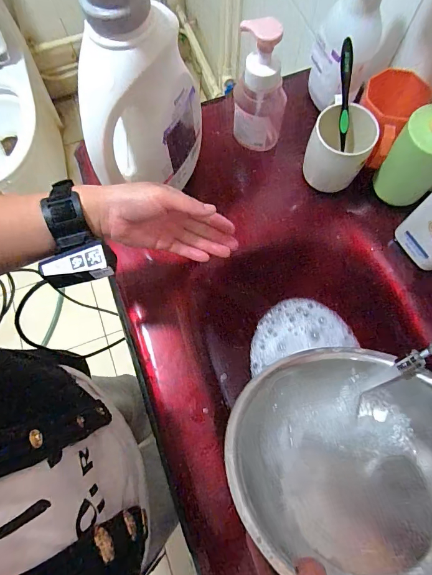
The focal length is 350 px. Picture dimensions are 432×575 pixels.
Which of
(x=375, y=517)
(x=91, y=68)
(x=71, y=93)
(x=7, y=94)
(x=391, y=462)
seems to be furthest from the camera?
(x=71, y=93)

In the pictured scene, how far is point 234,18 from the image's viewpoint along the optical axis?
101.5 centimetres

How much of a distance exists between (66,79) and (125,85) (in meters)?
1.54

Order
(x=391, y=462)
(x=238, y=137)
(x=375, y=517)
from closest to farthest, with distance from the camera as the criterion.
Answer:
(x=375, y=517) < (x=391, y=462) < (x=238, y=137)

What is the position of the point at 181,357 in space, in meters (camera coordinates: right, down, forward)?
(-0.049, 0.101, 0.500)

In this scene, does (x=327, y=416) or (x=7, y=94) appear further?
(x=7, y=94)

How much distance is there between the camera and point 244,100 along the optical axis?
1.616 ft

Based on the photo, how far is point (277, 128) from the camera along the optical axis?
537 mm

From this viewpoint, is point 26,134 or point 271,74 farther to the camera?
point 26,134

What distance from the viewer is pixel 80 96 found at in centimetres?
33.9

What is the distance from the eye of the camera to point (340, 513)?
0.40 m

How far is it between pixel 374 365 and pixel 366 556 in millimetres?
212

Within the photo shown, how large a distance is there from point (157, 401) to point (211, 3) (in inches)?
60.96

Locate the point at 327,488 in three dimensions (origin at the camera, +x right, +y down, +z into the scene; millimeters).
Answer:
(134, 243, 420)

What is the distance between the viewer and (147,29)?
1.053 feet

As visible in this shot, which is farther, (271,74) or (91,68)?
(271,74)

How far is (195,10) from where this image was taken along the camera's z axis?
1.41 meters

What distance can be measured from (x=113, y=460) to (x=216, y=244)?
267 millimetres

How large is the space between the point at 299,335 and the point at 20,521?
18.06 inches

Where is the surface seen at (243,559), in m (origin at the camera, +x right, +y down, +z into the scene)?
(0.029, 0.284, 0.362)

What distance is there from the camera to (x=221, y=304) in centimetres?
56.8

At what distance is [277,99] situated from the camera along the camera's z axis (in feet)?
1.60

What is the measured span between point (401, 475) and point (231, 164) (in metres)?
0.55
